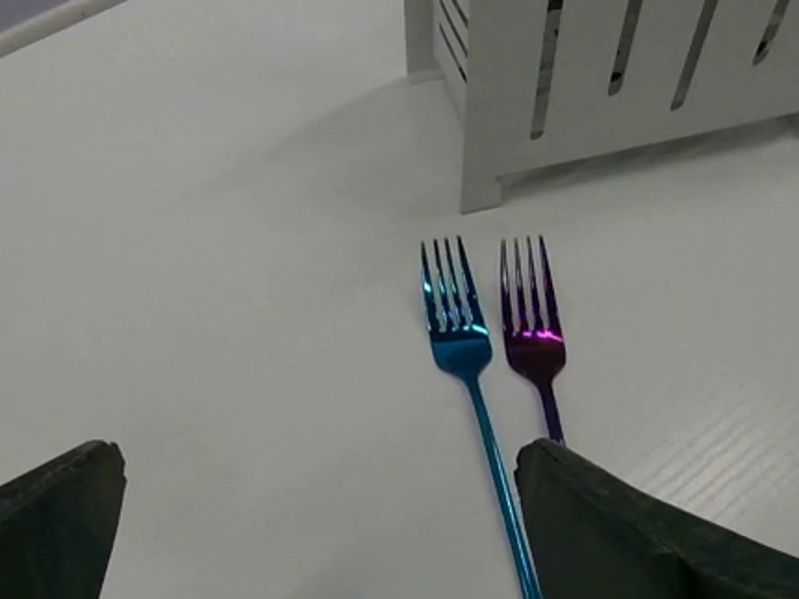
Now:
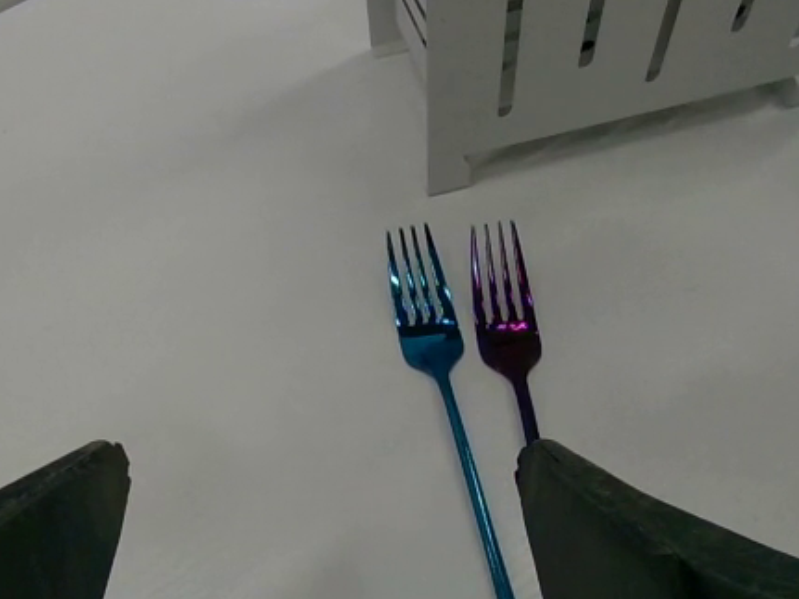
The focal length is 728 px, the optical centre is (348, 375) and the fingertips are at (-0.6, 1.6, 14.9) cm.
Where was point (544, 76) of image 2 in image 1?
[575, 103]
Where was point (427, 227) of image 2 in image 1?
[460, 239]
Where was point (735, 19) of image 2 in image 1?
[756, 54]
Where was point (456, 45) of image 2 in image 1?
[493, 72]
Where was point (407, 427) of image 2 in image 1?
[434, 429]
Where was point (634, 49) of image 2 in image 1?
[661, 80]
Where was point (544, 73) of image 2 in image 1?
[575, 100]
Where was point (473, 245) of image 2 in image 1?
[503, 258]
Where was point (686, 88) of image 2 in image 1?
[710, 117]
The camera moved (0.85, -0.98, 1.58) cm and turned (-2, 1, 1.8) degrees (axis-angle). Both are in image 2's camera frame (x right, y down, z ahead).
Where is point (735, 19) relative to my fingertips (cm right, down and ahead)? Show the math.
Same point in image 1: (756, 54)
Lens distortion: small
With the camera's turn undone = (756, 54) rotated by (2, -1, -1.8) degrees = (735, 14)
Shift in y = 14 - 19 = -5 px, too small to triangulate
Depth ≈ 28.6 cm
Right of the camera ≈ 15.4 cm
Down from the camera ≈ -14.2 cm
Offset = (right, down, depth) - fingertips = (15.4, -14.2, 28.6) - (-0.6, 1.6, 14.9) = (16.0, -15.8, 13.7) cm
Between the fingers? no
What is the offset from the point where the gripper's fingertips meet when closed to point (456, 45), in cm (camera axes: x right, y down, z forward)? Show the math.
Same point in image 1: (493, 72)
Lens distortion: small
With the camera's turn undone = (493, 72) rotated by (2, -1, -1.8) degrees = (472, 38)
Shift in x = 472 - 456 = 16 px
Pixels from centre = 472 - 348 = 124 px
Depth = (focal length * move right - pixels from centre * move ahead) / shift = (728 * 0.85 - 124 * 1.58) / 16 = (618.8 - 195.92) / 16 = 422.88 / 16 = 26.4 cm
Right of the camera ≈ 4.0 cm
Down from the camera ≈ -12.1 cm
Offset = (right, down, depth) - fingertips = (4.0, -12.1, 26.4) - (-0.6, 1.6, 14.9) = (4.6, -13.7, 11.5) cm
Between the fingers? no
